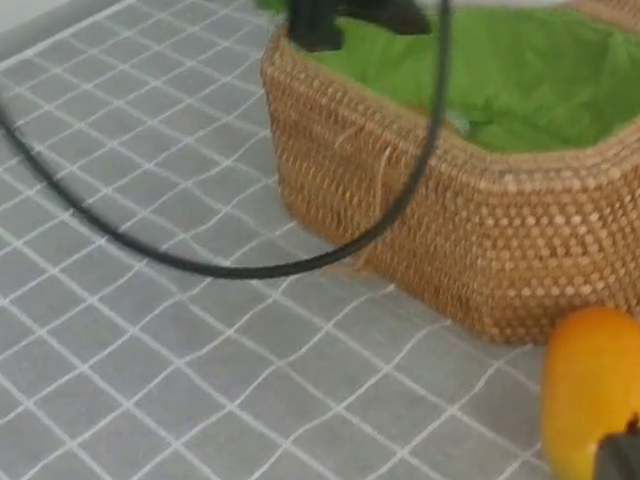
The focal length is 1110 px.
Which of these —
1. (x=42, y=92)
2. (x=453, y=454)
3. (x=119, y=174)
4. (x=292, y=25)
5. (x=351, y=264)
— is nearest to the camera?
(x=292, y=25)

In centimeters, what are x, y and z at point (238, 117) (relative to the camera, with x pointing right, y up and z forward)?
(-6.4, 9.7, 87.4)

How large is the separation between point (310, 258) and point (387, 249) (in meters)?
0.05

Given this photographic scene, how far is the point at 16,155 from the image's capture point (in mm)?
874

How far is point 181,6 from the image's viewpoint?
1051mm

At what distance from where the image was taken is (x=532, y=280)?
0.60 m

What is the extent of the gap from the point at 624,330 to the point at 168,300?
0.29 metres

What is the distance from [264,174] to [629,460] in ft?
2.33

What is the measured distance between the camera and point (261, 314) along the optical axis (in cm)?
68.7

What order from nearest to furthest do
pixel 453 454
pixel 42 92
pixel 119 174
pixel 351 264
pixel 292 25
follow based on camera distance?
pixel 292 25
pixel 453 454
pixel 351 264
pixel 119 174
pixel 42 92

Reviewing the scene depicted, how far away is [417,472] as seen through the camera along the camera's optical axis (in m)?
0.57

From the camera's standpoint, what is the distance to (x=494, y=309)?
2.013ft

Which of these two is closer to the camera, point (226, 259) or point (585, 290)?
point (585, 290)

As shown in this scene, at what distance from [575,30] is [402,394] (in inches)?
9.78

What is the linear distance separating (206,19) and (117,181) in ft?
0.84

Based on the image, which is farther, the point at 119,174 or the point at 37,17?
the point at 37,17

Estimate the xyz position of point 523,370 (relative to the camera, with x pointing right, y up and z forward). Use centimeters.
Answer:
(11.2, -7.2, 62.0)

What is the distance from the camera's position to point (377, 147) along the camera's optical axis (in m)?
0.61

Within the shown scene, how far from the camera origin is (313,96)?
648mm

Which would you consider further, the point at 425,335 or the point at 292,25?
the point at 425,335

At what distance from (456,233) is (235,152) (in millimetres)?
281

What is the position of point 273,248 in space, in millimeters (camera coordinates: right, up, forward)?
(-31, -6, 738)

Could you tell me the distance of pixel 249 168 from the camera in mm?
814
